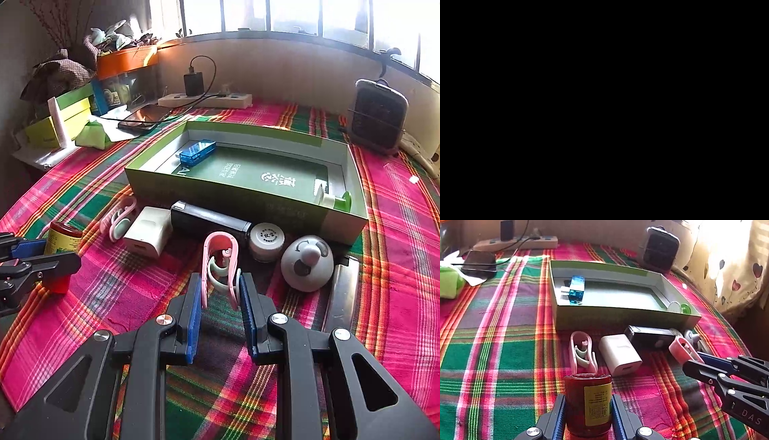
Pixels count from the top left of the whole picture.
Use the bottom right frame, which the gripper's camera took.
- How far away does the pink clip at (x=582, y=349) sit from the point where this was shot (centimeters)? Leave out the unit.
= 16.9
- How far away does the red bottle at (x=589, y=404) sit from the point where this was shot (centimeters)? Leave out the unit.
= 9.8
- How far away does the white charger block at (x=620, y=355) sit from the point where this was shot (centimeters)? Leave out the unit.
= 16.3
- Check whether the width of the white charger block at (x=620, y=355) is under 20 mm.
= No
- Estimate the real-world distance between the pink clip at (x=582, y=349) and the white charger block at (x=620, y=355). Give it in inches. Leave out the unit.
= 1.5
